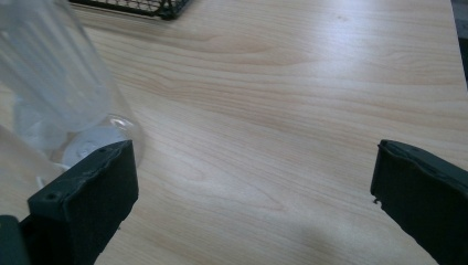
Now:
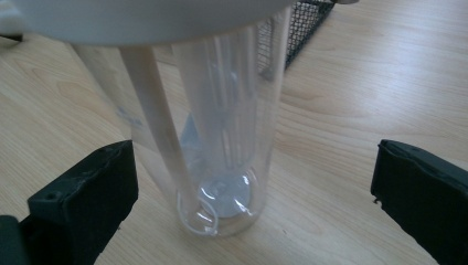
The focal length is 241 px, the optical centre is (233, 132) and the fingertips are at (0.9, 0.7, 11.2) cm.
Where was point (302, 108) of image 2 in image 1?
[196, 50]
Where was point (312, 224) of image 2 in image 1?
[195, 170]
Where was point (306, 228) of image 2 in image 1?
[187, 175]
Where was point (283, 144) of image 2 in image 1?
[171, 91]
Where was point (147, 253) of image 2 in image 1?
out of view
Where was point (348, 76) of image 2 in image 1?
[261, 14]
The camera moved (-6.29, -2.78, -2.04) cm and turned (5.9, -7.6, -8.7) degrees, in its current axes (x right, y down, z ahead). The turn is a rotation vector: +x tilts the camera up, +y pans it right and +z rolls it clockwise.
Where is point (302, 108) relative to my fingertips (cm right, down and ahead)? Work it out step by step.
Match in image 1: (196, 50)
Lens distortion: small
Corrected for the turn = (196, 50) rotated by (-5.9, 7.6, 8.7) degrees = (239, 75)
Disparity in x = 239 - 302 = -63 px
Pixels from centre = 239 - 233 = 6 px
Depth = (focal length * move right - pixels from centre * move ahead) / disparity = (241 * (-6.29) - 6 * (-2.04)) / (-63) = (-1515.89 - (-12.24)) / (-63) = -1503.65 / (-63) = 23.9 cm
Right of the camera = (x - centre x) * depth / focal length = (302 - 233) * 23.9 / 241 = 6.8 cm
Down from the camera = (y - centre y) * depth / focal length = (108 - 132) * 23.9 / 241 = -2.4 cm
Offset = (right, down, depth) - fingertips = (6.8, -2.4, 23.9) - (0.9, 0.7, 11.2) = (5.9, -3.1, 12.7) cm
Would closing now pinch that exact spot? no
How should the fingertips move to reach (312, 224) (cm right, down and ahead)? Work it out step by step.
Match in image 1: (195, 170)
Lens distortion: small
Corrected for the turn = (195, 170) rotated by (-5.9, 7.6, 8.7) degrees = (220, 191)
Disparity in x = 220 - 312 = -92 px
Pixels from centre = 220 - 233 = -13 px
Depth = (focal length * move right - pixels from centre * move ahead) / disparity = (241 * (-6.29) - (-13) * (-2.04)) / (-92) = (-1515.89 - 26.52) / (-92) = -1542.41 / (-92) = 16.8 cm
Right of the camera = (x - centre x) * depth / focal length = (312 - 233) * 16.8 / 241 = 5.5 cm
Down from the camera = (y - centre y) * depth / focal length = (224 - 132) * 16.8 / 241 = 6.4 cm
Offset = (right, down, depth) - fingertips = (5.5, 6.4, 16.8) - (0.9, 0.7, 11.2) = (4.6, 5.7, 5.6) cm
Would closing now pinch that exact spot? no
